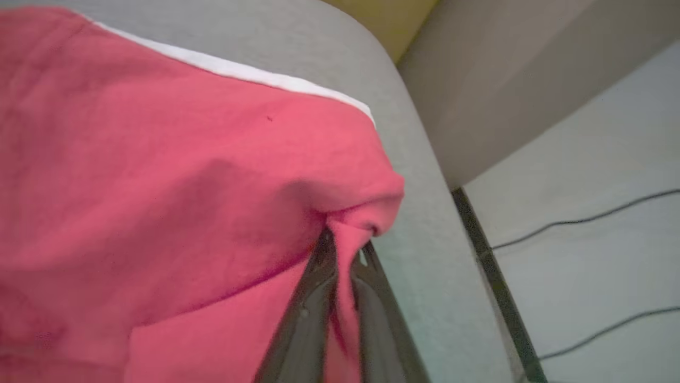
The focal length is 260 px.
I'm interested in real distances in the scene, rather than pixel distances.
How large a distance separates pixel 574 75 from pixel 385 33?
30.2 centimetres

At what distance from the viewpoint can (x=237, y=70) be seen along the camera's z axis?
186mm

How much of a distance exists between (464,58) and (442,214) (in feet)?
1.015

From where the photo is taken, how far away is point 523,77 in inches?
14.07

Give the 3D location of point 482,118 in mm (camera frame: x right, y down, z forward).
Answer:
(237, -158, 433)

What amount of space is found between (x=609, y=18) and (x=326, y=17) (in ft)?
1.123

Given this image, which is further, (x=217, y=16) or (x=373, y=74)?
(x=373, y=74)

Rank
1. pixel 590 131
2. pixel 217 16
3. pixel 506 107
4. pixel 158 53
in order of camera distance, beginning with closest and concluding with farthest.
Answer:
1. pixel 158 53
2. pixel 217 16
3. pixel 506 107
4. pixel 590 131

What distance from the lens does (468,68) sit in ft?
1.317

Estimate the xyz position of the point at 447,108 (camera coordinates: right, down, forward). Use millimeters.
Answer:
(186, -181, 451)

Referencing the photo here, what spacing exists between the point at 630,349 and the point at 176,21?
775 millimetres

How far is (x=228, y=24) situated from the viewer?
0.714ft

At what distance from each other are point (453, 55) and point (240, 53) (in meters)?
0.362

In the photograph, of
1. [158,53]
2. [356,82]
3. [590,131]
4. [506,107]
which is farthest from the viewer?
[590,131]

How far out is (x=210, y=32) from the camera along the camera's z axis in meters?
0.203

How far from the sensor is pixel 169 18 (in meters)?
0.191

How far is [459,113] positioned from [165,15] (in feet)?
1.346

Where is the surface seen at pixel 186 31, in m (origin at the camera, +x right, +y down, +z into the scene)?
(-0.116, -0.137, 0.192)

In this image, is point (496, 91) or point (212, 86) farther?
point (496, 91)

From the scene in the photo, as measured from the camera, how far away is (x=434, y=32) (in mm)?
441

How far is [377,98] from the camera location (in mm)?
275

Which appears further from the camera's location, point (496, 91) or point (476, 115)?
point (476, 115)

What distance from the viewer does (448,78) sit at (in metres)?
0.434
